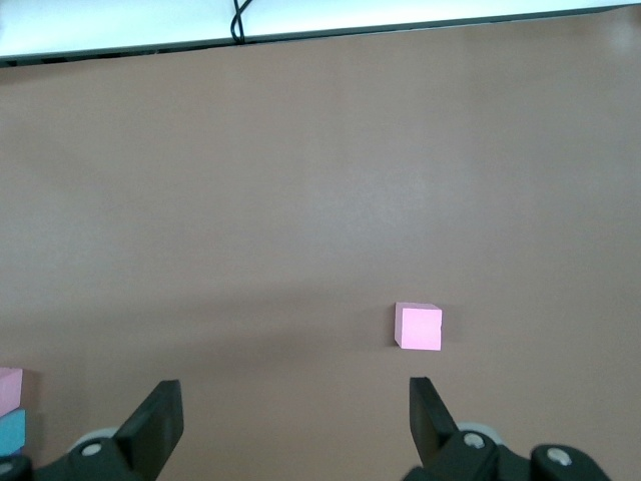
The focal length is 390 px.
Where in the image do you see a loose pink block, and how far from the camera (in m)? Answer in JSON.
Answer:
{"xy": [418, 327], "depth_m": 0.582}

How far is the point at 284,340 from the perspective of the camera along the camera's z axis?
0.64 meters

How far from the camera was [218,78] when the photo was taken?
0.64 meters

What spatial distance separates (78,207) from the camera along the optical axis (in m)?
0.64

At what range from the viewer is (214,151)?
0.64 metres

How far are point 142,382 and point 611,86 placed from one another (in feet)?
3.02

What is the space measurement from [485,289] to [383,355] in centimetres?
20.1

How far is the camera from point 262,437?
0.65m

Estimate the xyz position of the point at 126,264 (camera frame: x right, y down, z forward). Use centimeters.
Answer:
(-32.8, 3.7, 64.5)

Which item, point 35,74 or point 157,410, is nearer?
point 157,410

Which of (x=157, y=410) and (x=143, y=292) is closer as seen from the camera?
(x=157, y=410)

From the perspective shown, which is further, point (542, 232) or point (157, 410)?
point (542, 232)

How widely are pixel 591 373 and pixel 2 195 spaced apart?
1.03 meters

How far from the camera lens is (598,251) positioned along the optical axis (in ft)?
2.09

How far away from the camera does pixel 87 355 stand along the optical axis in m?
0.65

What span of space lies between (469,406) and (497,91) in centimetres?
52.4

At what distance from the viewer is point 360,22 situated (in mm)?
631

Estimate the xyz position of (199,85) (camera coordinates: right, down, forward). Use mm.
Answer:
(-205, -260, 641)
